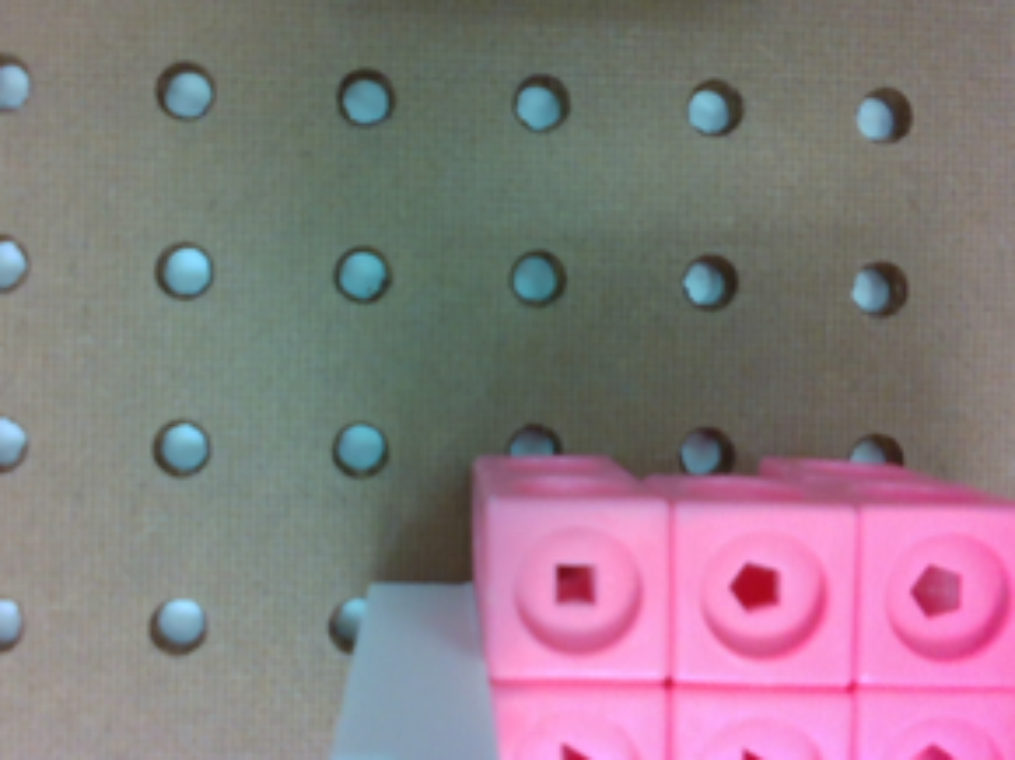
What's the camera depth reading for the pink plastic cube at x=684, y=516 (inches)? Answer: ~4.4 in
